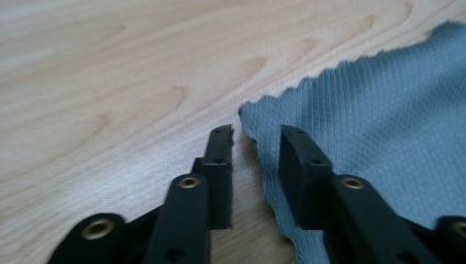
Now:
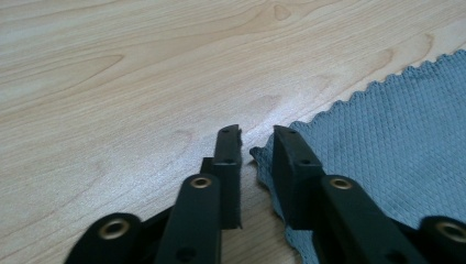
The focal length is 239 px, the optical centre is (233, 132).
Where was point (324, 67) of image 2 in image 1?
[308, 33]
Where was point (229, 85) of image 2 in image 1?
[220, 49]
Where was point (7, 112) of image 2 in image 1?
[22, 75]
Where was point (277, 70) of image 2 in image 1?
[265, 36]
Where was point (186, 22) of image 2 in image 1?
out of view
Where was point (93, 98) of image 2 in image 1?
[98, 62]
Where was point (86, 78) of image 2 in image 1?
[91, 46]
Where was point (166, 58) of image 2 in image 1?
[163, 28]
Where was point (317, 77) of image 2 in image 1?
[301, 41]
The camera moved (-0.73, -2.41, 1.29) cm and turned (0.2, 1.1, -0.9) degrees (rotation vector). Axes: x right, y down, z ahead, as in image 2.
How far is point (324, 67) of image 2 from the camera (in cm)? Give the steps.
Match in image 1: (308, 33)
Lens distortion: small
Without the rotation = (308, 33) rotated by (-0.2, -1.1, 0.9) degrees = (304, 36)
Parallax in y = 36 - 67 = -31 px
Pixels from centre = 36 - 132 = -96 px
Depth = (focal length × move down - pixels from centre × move ahead) / parallax = (239 × (-2.41) - (-96) × 1.29) / (-31) = (-575.99 - (-123.84)) / (-31) = -452.15 / (-31) = 14.6 cm
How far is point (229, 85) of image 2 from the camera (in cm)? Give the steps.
Match in image 1: (220, 49)
Lens distortion: small
Without the rotation = (220, 49) rotated by (-0.2, -1.1, 0.9) degrees = (217, 50)
Parallax in y = 50 - 85 = -35 px
Pixels from centre = 50 - 132 = -82 px
Depth = (focal length × move down - pixels from centre × move ahead) / parallax = (239 × (-2.41) - (-82) × 1.29) / (-35) = (-575.99 - (-105.78)) / (-35) = -470.21 / (-35) = 13.4 cm
